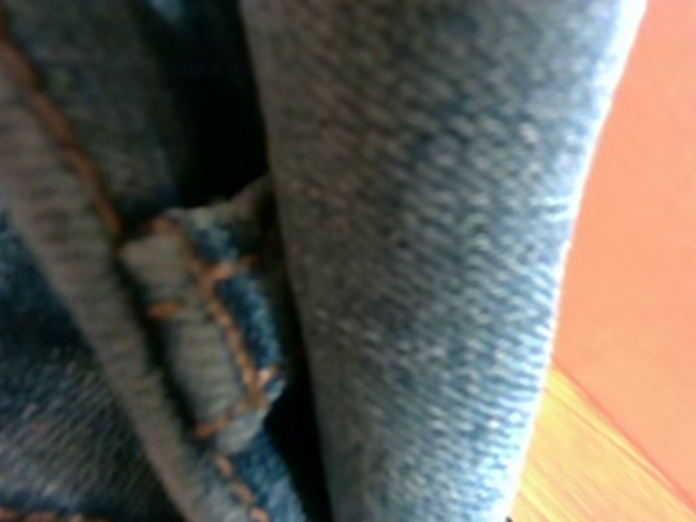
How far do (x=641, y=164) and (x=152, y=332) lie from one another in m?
0.436

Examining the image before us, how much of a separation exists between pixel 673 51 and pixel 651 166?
3.62 inches

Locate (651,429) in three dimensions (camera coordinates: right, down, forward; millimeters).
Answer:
(365, 203, 535)

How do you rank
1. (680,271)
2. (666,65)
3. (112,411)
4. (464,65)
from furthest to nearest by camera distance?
1. (680,271)
2. (666,65)
3. (112,411)
4. (464,65)

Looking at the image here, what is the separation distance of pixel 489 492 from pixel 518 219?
3.8cm

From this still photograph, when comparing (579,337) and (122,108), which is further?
(579,337)

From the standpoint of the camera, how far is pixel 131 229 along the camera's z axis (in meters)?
0.060

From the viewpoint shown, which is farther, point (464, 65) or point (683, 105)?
point (683, 105)

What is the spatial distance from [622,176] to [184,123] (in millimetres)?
437

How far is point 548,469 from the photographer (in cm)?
49.9

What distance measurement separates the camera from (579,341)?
0.530 meters

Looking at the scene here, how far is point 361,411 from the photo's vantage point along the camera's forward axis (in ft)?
0.190

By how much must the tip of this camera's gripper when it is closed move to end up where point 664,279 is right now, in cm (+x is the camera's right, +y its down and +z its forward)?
(29.7, -1.7, 33.2)

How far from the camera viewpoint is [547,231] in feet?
0.169

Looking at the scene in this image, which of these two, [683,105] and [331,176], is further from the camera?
[683,105]

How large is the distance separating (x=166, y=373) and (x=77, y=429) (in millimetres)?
22

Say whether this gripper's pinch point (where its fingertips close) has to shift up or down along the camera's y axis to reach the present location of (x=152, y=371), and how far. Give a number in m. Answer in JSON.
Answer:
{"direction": "up", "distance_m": 0.019}

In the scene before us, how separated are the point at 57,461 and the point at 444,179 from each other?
70 mm

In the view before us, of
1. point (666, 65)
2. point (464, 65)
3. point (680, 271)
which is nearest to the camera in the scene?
point (464, 65)

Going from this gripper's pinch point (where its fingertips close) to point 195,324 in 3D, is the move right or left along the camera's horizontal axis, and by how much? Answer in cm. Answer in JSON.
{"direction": "left", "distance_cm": 2.5}

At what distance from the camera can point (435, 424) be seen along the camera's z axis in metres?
0.057

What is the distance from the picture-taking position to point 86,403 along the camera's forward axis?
73 millimetres

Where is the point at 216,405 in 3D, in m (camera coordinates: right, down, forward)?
(-0.017, 0.019, 0.063)

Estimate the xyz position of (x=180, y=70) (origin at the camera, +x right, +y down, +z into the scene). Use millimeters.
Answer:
(-20, -23, 58)

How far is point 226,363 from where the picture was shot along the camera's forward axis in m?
0.061

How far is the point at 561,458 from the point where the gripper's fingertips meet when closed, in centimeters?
51.4

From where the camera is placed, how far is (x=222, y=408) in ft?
0.205
